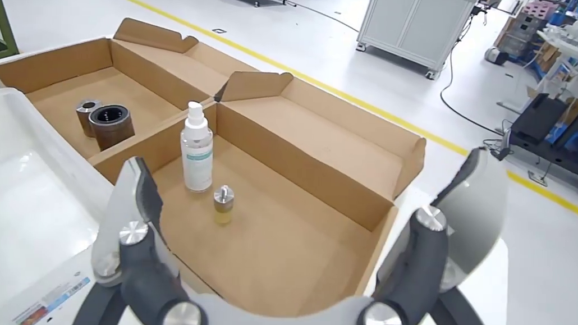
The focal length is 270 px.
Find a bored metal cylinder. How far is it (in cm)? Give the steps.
Pixel: (113, 126)
Edges: (93, 132), (130, 116)
Span in pixels = √((130 - 93)² + (132 - 116)²) = 40 px
Physical span ≈ 5.2 cm
Distance = focal length · physical span / span in pixels = 270 · 5.2 / 40 = 35.1 cm
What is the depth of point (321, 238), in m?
0.37
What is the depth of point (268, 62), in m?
2.25
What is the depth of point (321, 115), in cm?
59.1
